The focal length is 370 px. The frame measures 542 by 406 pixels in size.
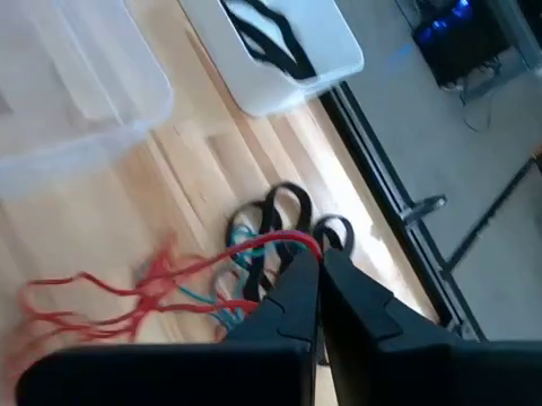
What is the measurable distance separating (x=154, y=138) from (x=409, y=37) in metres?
2.78

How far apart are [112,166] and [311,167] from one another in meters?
0.22

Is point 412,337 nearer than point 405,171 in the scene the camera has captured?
Yes

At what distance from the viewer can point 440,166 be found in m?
2.29

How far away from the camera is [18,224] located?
0.26 metres

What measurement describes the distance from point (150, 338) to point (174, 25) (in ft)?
1.00

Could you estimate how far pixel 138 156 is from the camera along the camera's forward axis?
31.9 centimetres

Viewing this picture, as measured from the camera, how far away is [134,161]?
316 mm

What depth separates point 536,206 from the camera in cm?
291.6

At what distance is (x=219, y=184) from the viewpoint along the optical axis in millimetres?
355

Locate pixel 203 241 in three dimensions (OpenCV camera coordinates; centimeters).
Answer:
(-5.9, 3.5, 32.7)

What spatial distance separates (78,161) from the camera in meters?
0.29

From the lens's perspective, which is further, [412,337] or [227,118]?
[227,118]

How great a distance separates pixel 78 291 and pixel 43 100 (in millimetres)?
150

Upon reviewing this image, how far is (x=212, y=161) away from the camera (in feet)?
1.17

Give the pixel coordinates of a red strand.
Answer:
(282, 235)

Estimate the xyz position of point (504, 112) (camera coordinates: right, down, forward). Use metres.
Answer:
(2.079, -0.810, 3.160)

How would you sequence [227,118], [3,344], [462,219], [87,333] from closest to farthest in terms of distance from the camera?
[3,344] → [87,333] → [227,118] → [462,219]
